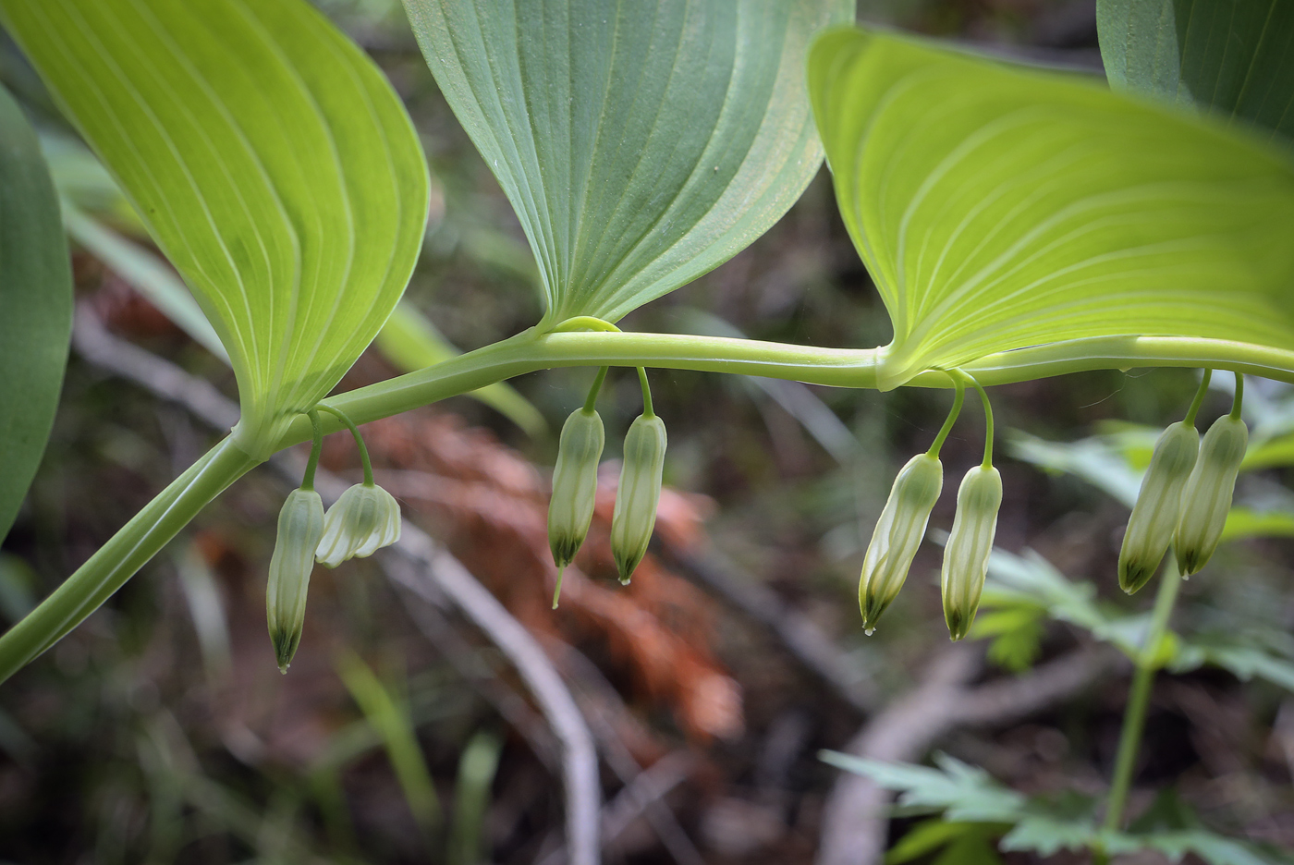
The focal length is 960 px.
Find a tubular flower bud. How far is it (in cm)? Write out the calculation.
Position in the image: (293, 572)
Endpoints: (278, 669), (304, 490)
Apparent size = sqrt((304 - 278)^2 + (669 - 490)^2) = 181 px
Real size ≈ 1.9 cm
Distance from the camera = focal length * real size / apparent size = 960 * 1.9 / 181 = 10.1 cm
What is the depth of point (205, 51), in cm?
7.7
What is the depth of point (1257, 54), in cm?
10.1
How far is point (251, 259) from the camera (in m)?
0.088
